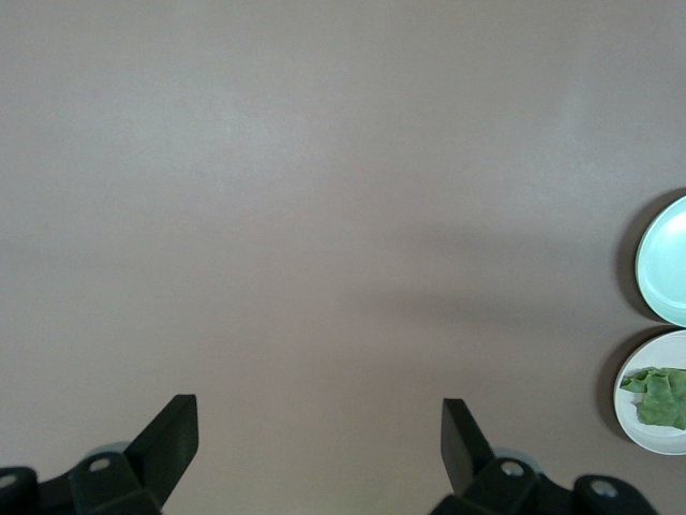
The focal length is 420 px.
Question: What is the depth value of the beige plate? Answer "absent" if you can't see it.
Answer: 629 mm

Question: crumpled dark green lettuce leaf visible? Answer yes or no.
Answer: yes

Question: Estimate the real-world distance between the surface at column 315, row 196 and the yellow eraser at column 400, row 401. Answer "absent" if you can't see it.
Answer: absent

Question: What distance is the surface at column 274, row 227 from the camera at?
Answer: 588 mm

Question: What depth does the camera see the surface at column 391, row 443 at?
Answer: 648 mm

